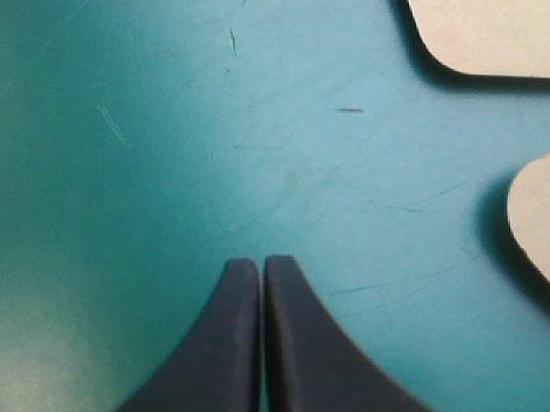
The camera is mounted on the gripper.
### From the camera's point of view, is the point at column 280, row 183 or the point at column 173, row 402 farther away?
the point at column 280, row 183

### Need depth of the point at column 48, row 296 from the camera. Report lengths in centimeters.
about 20.2 cm

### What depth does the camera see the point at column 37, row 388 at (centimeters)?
about 19.8 cm

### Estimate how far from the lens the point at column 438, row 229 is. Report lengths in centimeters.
about 20.8 cm

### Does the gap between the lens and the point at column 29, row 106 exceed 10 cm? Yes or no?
yes

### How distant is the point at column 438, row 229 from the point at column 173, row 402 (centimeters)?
about 15.3 cm

